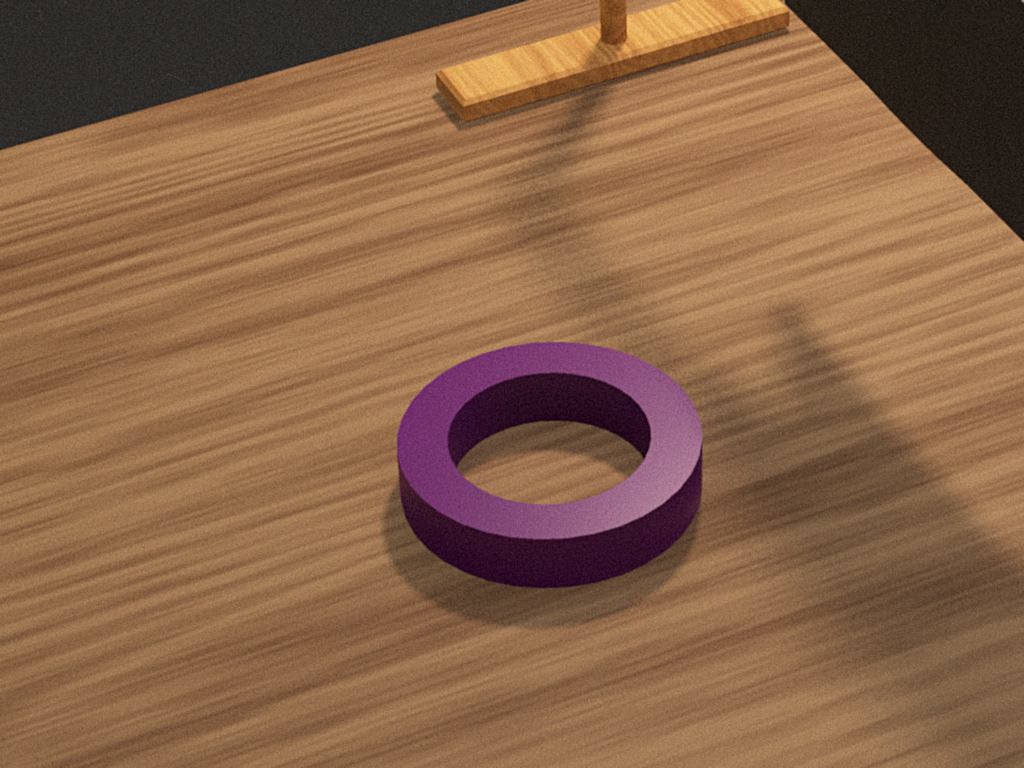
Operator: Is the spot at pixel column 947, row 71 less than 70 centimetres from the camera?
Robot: No.
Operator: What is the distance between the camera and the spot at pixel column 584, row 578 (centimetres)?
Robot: 116
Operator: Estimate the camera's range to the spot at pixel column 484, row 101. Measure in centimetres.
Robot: 139
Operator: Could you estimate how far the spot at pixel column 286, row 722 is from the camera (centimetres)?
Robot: 112
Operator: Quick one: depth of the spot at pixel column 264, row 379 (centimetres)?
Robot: 127
